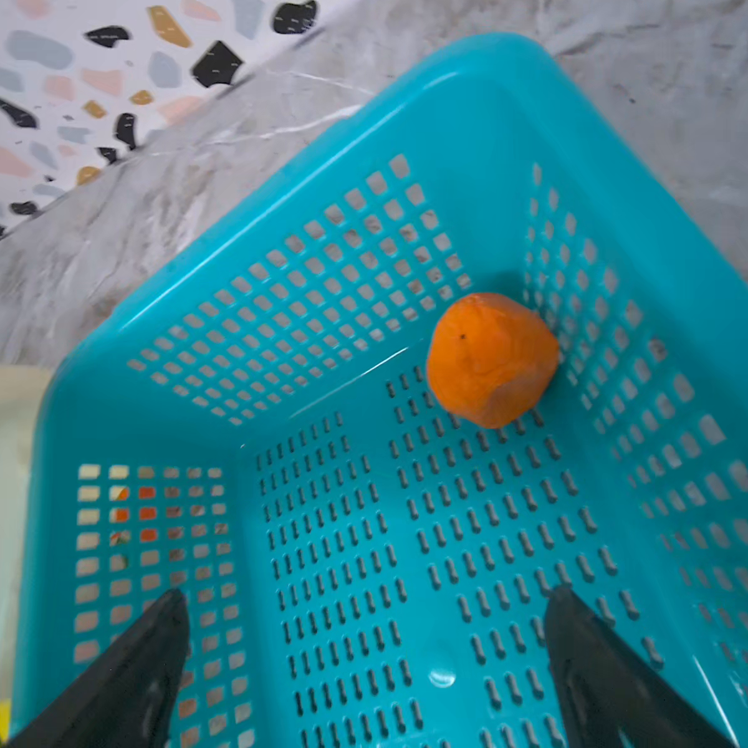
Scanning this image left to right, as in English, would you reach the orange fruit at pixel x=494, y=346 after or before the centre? after
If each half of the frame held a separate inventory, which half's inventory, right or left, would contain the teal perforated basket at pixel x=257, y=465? left
